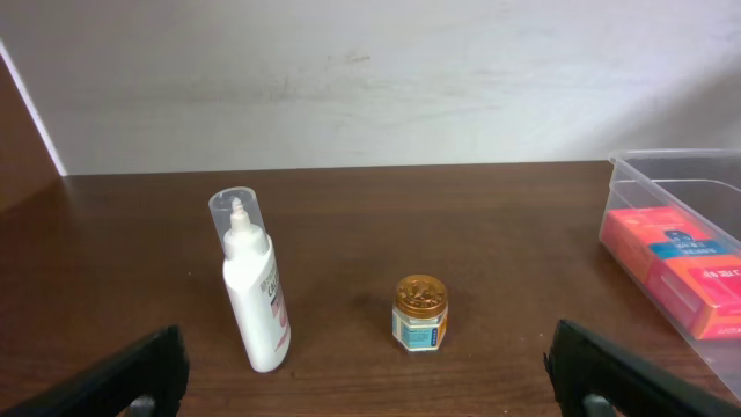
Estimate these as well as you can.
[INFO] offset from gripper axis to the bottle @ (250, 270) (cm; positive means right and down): -7.7, 6.8
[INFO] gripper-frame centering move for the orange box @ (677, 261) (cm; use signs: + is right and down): 25.2, 10.1
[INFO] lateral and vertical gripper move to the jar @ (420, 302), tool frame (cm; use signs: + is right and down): 3.7, 11.4
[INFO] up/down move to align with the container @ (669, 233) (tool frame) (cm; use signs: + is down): 9.0
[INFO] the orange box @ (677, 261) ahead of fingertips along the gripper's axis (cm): 18.7
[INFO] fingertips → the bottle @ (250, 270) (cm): 16.4
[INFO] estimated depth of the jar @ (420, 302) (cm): 28.1
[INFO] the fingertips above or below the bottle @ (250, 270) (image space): below
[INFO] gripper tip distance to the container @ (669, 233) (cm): 34.8
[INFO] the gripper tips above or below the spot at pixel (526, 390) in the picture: above
